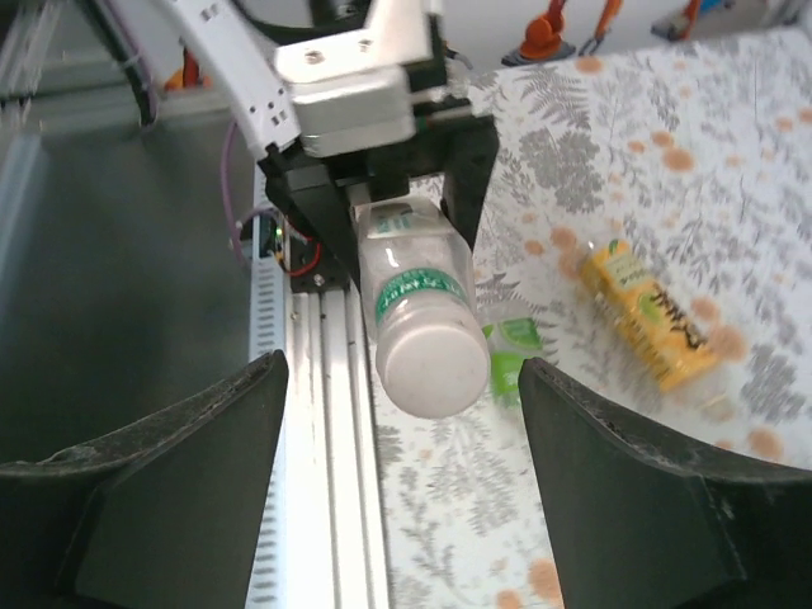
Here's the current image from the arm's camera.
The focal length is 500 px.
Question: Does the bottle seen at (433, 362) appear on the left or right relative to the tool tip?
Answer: right

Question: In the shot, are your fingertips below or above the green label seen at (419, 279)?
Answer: below

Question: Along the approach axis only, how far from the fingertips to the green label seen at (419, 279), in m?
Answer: roughly 0.058 metres

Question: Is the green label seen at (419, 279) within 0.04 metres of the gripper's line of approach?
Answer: yes

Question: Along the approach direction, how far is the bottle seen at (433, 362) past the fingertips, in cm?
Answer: roughly 1.3 centimetres

